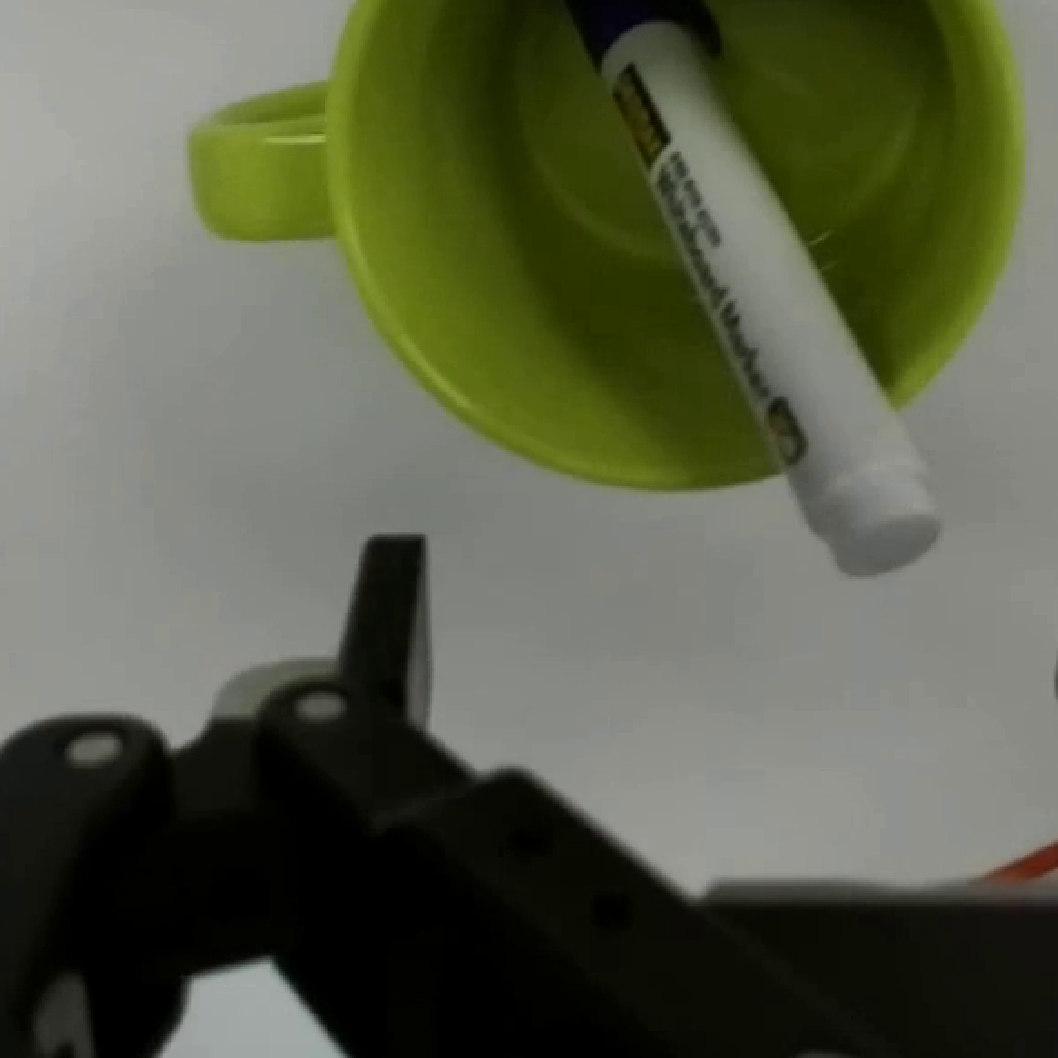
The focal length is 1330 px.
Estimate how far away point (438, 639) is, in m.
0.312
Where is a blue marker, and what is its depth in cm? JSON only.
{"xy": [741, 254], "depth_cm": 16.9}
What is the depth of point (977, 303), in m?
0.167
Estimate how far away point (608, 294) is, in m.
0.231
